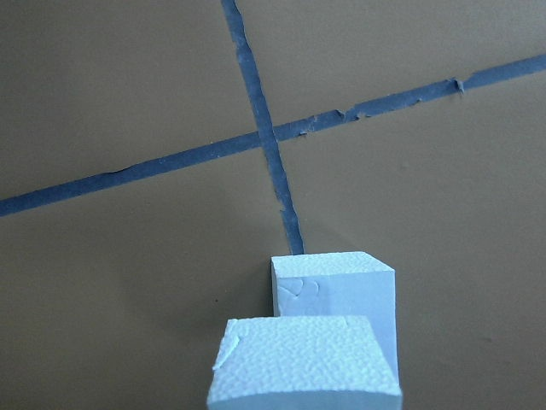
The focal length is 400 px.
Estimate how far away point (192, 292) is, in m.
0.253
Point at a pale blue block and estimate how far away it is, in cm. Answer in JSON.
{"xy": [288, 362], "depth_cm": 12.0}
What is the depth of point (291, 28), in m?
0.249
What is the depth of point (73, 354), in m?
0.252
